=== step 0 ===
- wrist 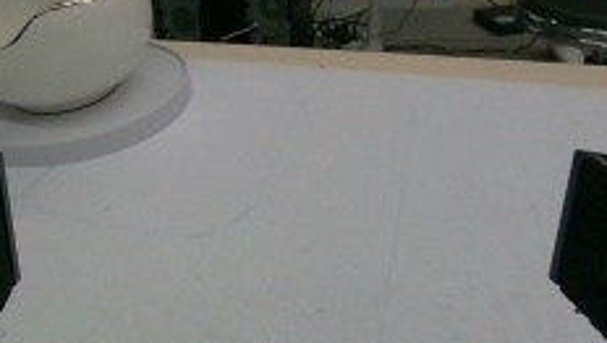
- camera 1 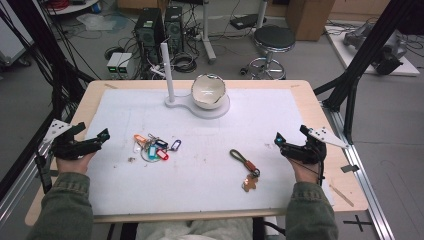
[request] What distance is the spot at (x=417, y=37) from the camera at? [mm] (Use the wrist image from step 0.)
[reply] 2073 millimeters
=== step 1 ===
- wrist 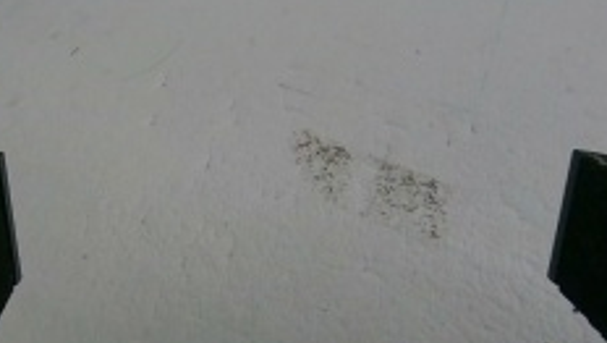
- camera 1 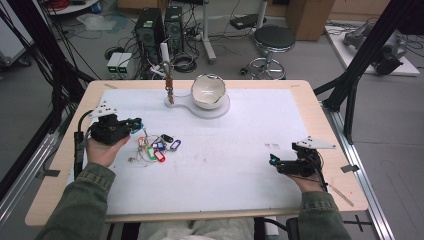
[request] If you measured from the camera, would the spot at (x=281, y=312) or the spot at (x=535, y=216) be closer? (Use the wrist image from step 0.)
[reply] the spot at (x=281, y=312)
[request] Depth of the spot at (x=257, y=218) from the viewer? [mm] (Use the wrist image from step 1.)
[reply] 170 millimeters
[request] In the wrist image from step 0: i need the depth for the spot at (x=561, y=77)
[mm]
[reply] 435 millimeters
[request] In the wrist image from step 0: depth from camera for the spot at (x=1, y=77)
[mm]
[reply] 304 millimeters
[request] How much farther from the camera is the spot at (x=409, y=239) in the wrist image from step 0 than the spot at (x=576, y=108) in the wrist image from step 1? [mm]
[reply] 68 millimeters
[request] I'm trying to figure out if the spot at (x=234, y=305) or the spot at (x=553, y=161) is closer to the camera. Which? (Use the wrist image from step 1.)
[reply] the spot at (x=234, y=305)
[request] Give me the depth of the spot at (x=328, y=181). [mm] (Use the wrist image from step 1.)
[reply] 179 millimeters
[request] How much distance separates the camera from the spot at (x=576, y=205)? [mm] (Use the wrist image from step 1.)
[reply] 96 millimeters
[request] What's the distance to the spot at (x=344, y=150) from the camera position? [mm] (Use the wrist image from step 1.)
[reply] 187 millimeters
